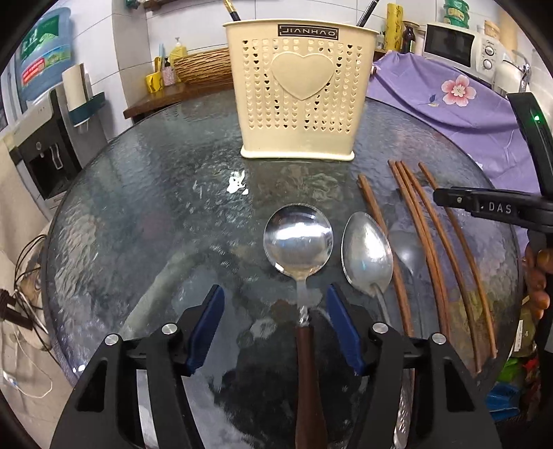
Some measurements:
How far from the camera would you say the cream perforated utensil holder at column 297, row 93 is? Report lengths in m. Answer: Around 0.170 m.
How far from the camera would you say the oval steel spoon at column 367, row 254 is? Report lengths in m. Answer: Around 0.125 m.
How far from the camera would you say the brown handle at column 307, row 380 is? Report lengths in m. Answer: Around 0.086 m.
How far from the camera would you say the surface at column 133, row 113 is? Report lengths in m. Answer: Around 0.600 m.
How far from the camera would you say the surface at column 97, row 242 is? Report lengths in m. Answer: Around 0.158 m.
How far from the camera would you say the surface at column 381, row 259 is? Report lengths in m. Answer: Around 0.123 m.
